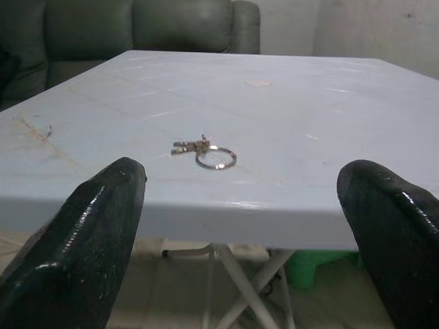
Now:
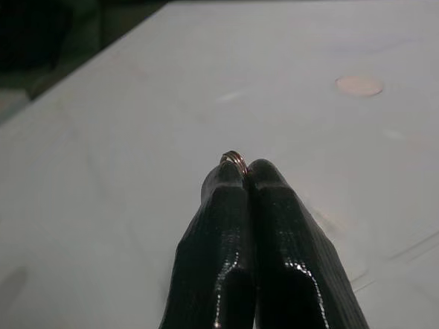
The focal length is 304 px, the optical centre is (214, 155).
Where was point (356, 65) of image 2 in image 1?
[259, 77]
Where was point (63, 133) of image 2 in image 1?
[82, 101]
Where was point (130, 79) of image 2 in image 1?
[116, 82]
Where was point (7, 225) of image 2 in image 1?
[72, 127]
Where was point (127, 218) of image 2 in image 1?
[147, 119]
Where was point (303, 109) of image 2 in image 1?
[232, 90]
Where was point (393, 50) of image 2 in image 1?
[278, 73]
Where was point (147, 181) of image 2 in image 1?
[152, 110]
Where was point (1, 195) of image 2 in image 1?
[57, 120]
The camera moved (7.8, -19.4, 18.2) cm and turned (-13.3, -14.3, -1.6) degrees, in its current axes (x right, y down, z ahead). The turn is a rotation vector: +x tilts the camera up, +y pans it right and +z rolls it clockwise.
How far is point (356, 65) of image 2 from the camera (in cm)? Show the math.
Match in image 1: (259, 77)
Lens distortion: small
With the camera's turn undone = (259, 77) rotated by (13.3, 14.3, 1.6) degrees = (354, -12)
Disparity in y = -12 - 65 = -77 px
Pixels from centre = -12 - 155 = -167 px
Depth = (focal length * move down - pixels from centre * move ahead) / disparity = (304 * (-19.4) - (-167) * 18.2) / (-77) = (-5897.6 - (-3039.4)) / (-77) = -2858.2 / (-77) = 37.1 cm
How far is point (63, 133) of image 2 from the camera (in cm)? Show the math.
Match in image 1: (82, 101)
Lens distortion: small
With the camera's turn undone = (82, 101) rotated by (13.3, 14.3, 1.6) degrees = (162, 28)
Disparity in y = 28 - 133 = -105 px
Pixels from centre = 28 - 155 = -127 px
Depth = (focal length * move down - pixels from centre * move ahead) / disparity = (304 * (-19.4) - (-127) * 18.2) / (-105) = (-5897.6 - (-2311.4)) / (-105) = -3586.2 / (-105) = 34.2 cm
